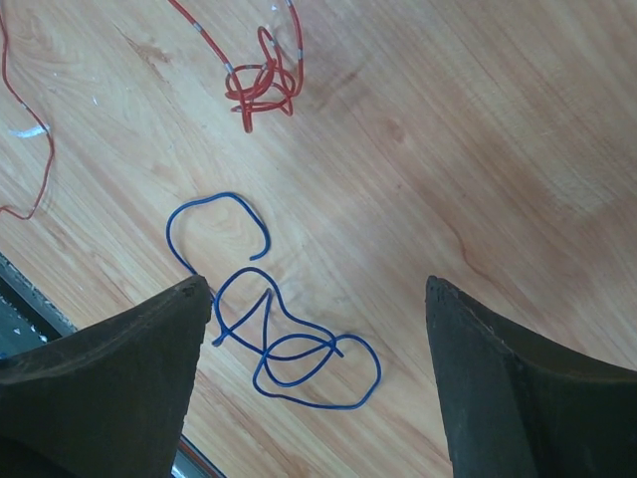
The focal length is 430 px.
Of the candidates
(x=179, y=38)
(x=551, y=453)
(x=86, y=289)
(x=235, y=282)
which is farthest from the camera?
(x=86, y=289)

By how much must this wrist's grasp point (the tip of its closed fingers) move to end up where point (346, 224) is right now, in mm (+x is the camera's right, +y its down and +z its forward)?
(14, -23, 34)

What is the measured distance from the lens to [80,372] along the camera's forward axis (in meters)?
0.076

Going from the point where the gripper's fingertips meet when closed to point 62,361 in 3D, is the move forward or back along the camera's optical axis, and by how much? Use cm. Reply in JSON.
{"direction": "back", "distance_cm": 7.2}

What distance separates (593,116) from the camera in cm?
13.3

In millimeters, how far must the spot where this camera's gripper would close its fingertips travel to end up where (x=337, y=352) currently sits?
79

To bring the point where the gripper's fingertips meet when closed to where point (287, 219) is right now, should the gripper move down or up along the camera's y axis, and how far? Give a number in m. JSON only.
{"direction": "up", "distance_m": 0.026}

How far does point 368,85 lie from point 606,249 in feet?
0.339

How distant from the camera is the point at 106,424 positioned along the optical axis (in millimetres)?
84

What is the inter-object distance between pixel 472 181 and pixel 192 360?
0.376 feet

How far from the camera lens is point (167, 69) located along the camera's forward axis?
0.185 m

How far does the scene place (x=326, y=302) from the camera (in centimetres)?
20.6

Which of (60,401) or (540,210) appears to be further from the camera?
(540,210)

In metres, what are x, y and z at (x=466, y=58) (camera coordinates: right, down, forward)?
(0.049, -0.060, 0.140)

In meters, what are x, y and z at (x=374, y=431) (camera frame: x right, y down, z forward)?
(0.031, 0.105, 0.232)

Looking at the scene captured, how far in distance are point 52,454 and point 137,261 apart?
189mm

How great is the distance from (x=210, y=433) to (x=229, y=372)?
6.7 centimetres

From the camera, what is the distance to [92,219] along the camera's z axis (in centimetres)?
24.6

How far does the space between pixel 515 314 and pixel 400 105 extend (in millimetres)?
96

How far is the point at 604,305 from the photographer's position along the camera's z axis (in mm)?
157

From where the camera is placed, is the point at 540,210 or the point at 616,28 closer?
the point at 616,28

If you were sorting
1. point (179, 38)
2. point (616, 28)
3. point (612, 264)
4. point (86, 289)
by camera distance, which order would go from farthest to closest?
point (86, 289) > point (179, 38) > point (612, 264) > point (616, 28)

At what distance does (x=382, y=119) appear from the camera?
0.159 meters

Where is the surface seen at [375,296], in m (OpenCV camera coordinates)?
(0.026, 0.026, 0.194)

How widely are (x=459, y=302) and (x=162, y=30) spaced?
0.160 metres

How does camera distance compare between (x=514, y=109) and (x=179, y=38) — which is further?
(x=179, y=38)

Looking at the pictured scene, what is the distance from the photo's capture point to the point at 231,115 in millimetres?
182
